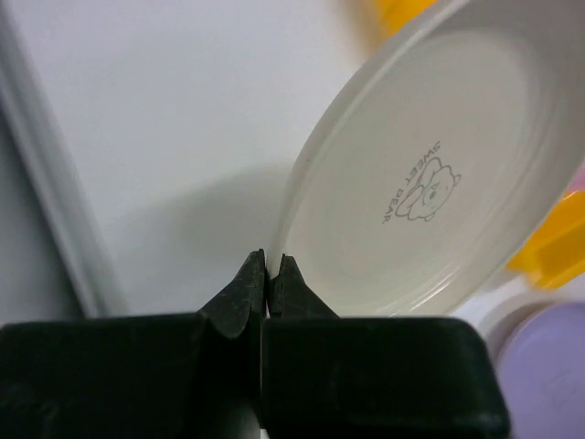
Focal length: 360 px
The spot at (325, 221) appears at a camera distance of 147 mm.
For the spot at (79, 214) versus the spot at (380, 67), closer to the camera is the spot at (380, 67).
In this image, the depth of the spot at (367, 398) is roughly 31 mm.
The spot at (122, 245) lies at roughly 328 mm from the camera.
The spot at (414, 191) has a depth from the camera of 167 mm.
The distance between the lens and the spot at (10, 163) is 323 mm.
